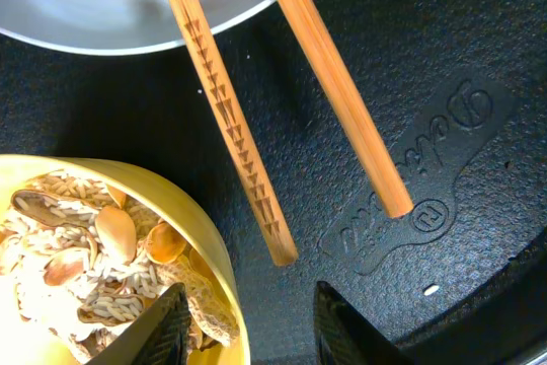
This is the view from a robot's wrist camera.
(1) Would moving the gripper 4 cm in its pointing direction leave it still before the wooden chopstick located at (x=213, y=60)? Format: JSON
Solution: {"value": false}
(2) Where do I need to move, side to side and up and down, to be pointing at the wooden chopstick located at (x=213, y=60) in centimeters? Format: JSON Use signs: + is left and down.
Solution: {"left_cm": 1.0, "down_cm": -6.3}
